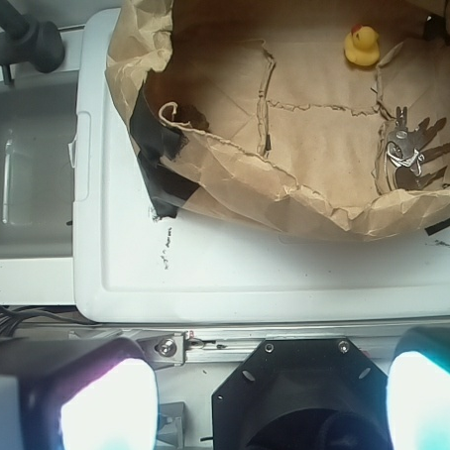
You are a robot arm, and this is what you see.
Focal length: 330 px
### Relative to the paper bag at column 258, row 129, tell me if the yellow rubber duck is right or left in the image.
right

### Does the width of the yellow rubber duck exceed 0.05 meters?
no

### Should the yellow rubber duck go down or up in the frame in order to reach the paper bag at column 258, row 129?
down

